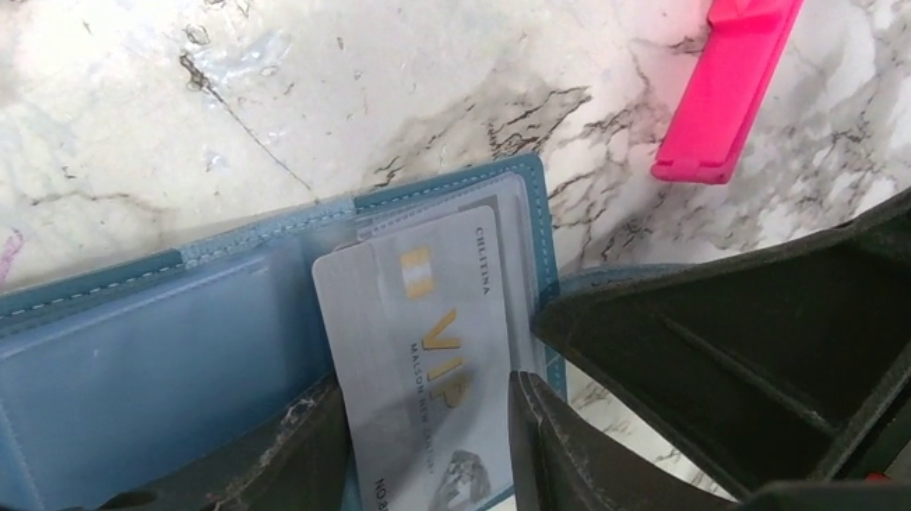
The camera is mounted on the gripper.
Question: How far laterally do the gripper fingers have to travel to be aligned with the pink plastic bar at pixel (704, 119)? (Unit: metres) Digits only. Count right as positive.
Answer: 0.087

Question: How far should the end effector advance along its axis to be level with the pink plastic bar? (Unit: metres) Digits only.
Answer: 0.090

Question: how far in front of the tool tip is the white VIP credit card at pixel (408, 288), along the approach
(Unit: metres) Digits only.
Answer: 0.017

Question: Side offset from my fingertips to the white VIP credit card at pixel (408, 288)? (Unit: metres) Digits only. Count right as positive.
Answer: -0.005

